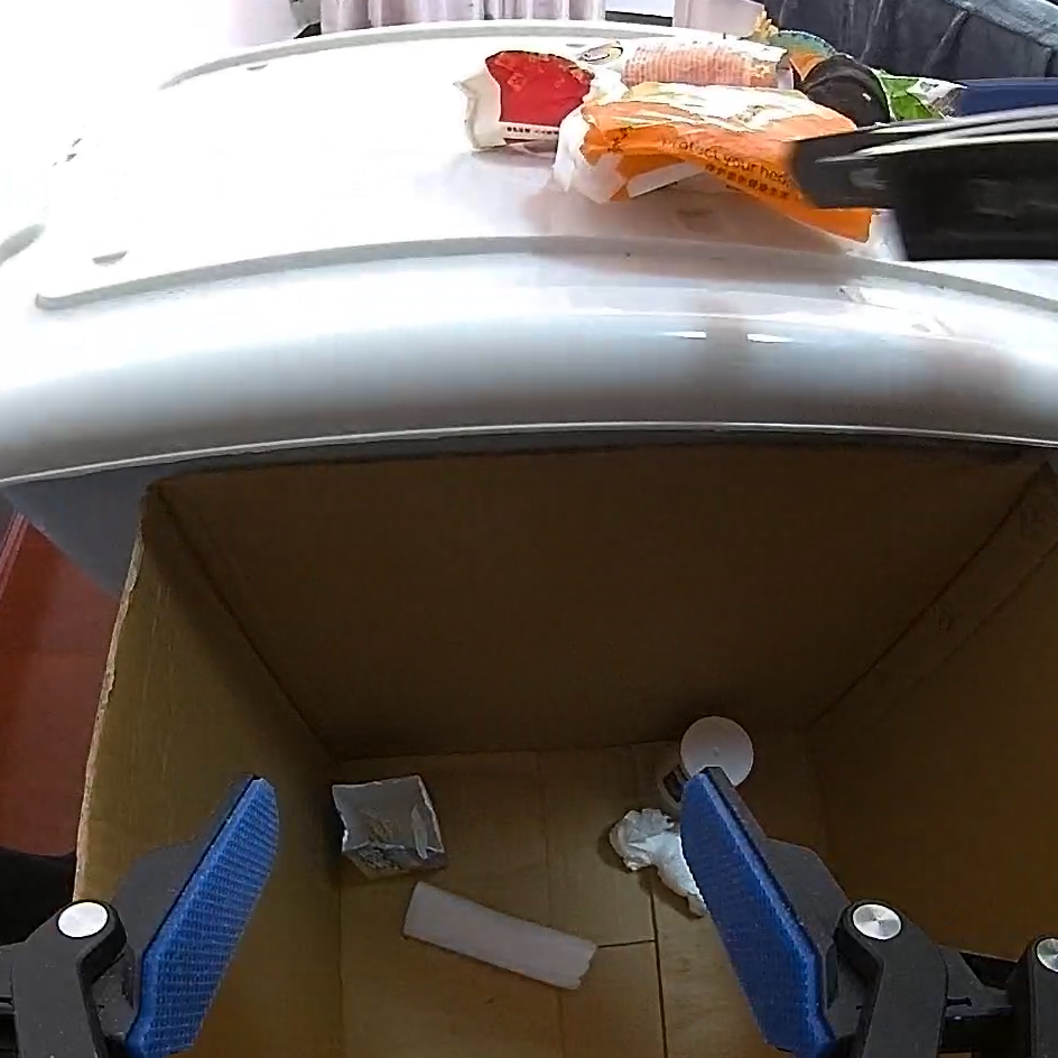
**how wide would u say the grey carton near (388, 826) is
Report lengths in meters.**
0.058 meters

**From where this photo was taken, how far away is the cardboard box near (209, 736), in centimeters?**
25.3 centimeters

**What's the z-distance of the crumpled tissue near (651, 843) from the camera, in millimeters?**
420 millimeters

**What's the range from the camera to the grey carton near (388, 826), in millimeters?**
386 millimeters

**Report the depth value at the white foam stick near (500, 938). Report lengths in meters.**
0.406 meters

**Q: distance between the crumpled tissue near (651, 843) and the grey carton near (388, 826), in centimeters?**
16.9 centimeters

